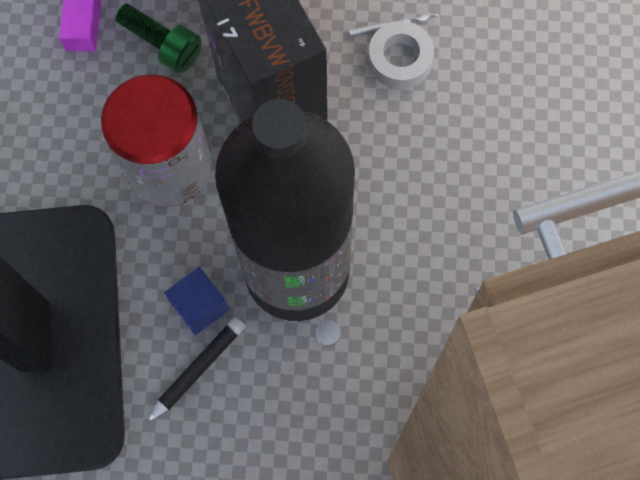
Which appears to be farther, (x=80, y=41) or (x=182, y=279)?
(x=80, y=41)

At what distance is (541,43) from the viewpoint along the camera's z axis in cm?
96.4

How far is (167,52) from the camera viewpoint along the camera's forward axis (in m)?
0.930

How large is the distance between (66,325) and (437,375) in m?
0.501

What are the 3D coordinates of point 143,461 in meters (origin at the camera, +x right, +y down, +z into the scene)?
(-0.140, 0.175, 0.863)

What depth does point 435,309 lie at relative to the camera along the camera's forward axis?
0.896m

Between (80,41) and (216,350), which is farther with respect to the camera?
(80,41)

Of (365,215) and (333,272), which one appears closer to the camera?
(333,272)

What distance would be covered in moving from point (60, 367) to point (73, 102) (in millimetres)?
236

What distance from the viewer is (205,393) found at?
878 mm

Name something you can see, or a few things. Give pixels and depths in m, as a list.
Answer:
- marker [198, 367]: 0.872 m
- cube [197, 301]: 0.864 m

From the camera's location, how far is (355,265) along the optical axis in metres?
0.908

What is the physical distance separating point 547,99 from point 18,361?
1.618 ft

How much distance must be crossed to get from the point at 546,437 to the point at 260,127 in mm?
306

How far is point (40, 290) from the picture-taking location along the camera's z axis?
2.934ft

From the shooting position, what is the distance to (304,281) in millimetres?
774

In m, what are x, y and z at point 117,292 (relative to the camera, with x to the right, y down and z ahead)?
(-0.167, 0.043, 0.899)

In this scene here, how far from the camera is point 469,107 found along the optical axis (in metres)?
0.947
